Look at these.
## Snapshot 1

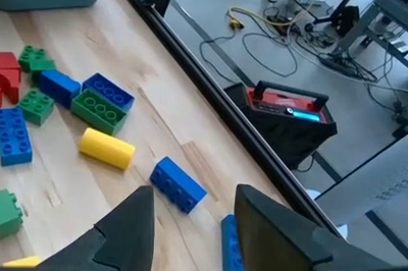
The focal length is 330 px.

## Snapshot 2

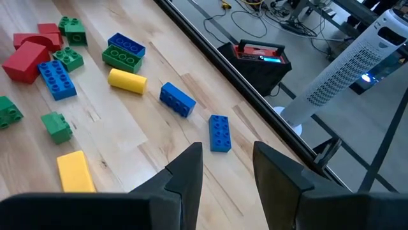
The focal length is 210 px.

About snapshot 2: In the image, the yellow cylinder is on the left.
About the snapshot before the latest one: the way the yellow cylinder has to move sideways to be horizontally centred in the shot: right.
